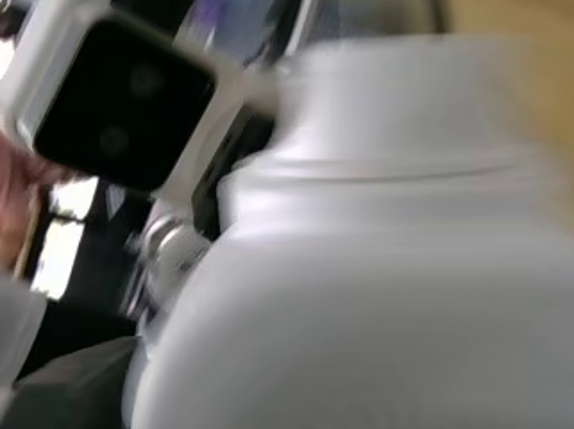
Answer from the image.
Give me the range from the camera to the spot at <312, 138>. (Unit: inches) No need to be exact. 3in
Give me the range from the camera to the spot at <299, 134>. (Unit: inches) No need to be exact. 3in
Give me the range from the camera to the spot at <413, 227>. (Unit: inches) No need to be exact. 3in
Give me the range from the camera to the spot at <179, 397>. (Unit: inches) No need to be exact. 3in
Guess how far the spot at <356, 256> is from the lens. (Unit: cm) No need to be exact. 7cm
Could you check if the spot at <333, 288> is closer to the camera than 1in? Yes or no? no
